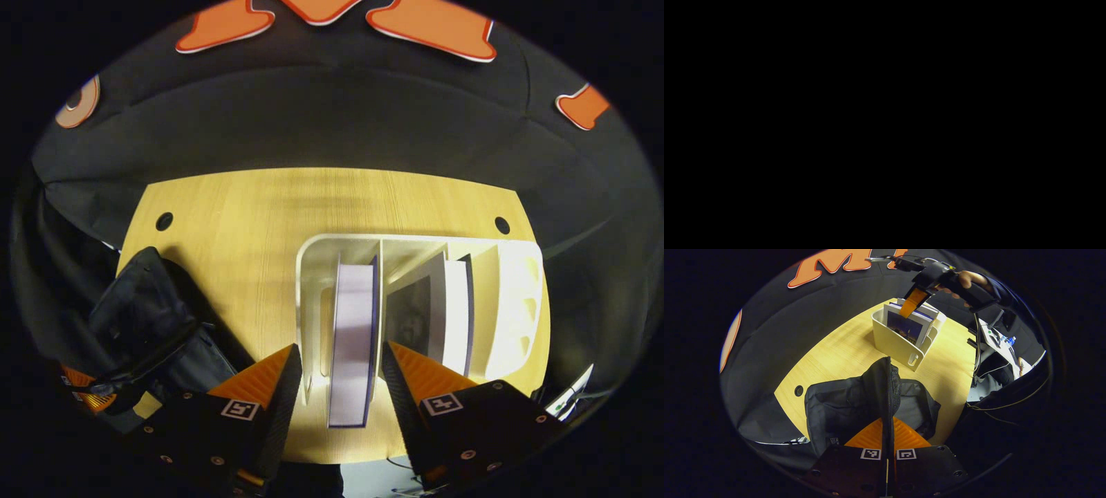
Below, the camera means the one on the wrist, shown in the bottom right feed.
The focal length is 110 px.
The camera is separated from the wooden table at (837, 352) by 499 mm.
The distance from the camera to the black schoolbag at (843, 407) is 327 mm.
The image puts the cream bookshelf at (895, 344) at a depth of 402 mm.
